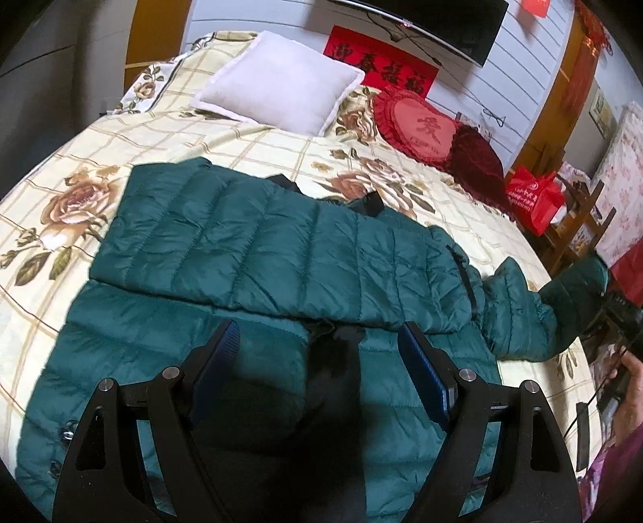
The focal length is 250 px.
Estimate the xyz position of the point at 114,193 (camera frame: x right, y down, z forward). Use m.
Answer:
(-0.302, -0.104, 0.264)

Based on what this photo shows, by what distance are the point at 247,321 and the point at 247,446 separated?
0.095 metres

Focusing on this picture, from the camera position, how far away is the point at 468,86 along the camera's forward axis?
0.766m

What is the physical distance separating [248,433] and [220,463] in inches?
1.15

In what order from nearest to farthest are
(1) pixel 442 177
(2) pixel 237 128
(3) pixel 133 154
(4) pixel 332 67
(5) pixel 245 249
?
1. (5) pixel 245 249
2. (3) pixel 133 154
3. (2) pixel 237 128
4. (4) pixel 332 67
5. (1) pixel 442 177

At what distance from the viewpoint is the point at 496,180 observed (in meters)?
0.976

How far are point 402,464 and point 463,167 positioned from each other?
3.655ft

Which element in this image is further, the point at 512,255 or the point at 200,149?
the point at 512,255

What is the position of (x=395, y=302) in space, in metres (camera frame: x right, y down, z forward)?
(0.072, 0.036, 0.221)

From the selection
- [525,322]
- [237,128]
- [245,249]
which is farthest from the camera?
[237,128]

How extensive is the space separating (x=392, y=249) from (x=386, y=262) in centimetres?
2.2

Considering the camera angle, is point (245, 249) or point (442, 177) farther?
point (442, 177)

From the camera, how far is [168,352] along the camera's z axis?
0.472ft

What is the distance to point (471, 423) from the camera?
0.049m

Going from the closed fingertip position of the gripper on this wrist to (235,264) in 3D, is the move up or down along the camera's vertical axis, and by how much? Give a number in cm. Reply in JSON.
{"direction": "up", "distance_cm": 3.4}

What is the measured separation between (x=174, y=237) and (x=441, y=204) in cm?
56.2

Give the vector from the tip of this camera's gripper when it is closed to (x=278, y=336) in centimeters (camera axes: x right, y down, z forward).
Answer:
(-3.0, 2.1, 5.3)

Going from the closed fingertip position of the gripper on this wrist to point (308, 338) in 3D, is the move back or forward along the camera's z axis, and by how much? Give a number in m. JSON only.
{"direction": "forward", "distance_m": 0.061}

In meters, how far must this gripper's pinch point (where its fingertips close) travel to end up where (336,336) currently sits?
0.068

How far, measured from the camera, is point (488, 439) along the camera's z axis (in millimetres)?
150

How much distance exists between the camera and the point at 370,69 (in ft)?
2.606

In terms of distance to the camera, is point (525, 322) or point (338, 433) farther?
point (525, 322)

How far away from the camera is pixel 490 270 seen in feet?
1.327

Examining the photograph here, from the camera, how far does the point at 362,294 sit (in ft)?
0.678

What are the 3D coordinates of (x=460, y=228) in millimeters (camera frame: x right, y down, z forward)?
(319, -79, 485)

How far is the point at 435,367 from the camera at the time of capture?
7.7cm

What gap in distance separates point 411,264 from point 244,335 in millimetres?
192
